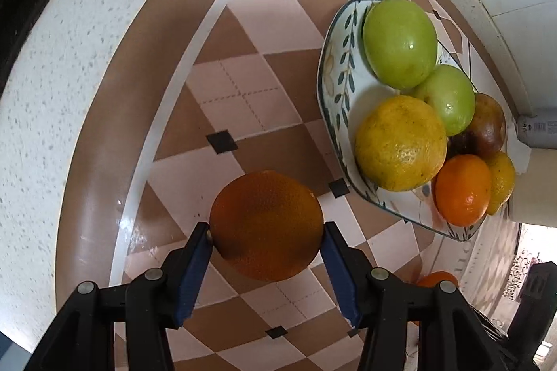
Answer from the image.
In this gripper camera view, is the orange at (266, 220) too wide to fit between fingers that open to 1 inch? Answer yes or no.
Yes.

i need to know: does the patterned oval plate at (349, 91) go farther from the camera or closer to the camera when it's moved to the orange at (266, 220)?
Closer.

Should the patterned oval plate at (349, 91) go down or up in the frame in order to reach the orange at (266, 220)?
Down.

